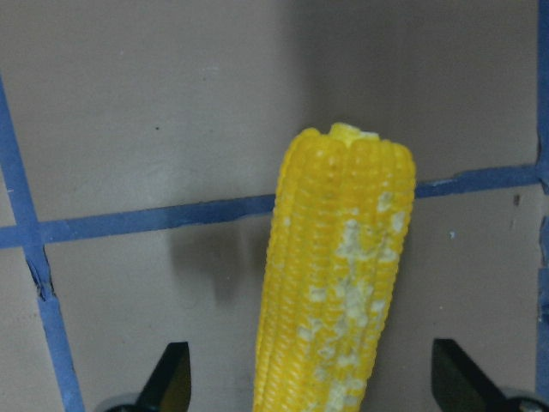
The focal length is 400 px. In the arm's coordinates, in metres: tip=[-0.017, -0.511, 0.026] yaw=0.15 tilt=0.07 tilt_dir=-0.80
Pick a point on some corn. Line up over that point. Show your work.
Corn: at (347, 180)
Where the gripper would land: (307, 350)
Gap right in the image: about 0.013 m
Gap up in the image: about 0.070 m
Image right, in the arm's axes = (cos(yaw), sin(yaw)) = (cos(0.15), sin(0.15)) = (0.989, 0.149)
Image up, in the arm's axes = (-sin(yaw), cos(yaw)) = (-0.149, 0.989)
Move = gap right * image right + gap up * image up = 0.013 * (0.989, 0.149) + 0.070 * (-0.149, 0.989) = (0.002, 0.071) m
New position = tip + move = (-0.017, -0.511) + (0.002, 0.071) = (-0.015, -0.440) m
Length of the move = sqrt(0.002^2 + 0.071^2) = 0.071 m
Already lined up (within 0.02 m)? 0.071 >= 0.02, so no
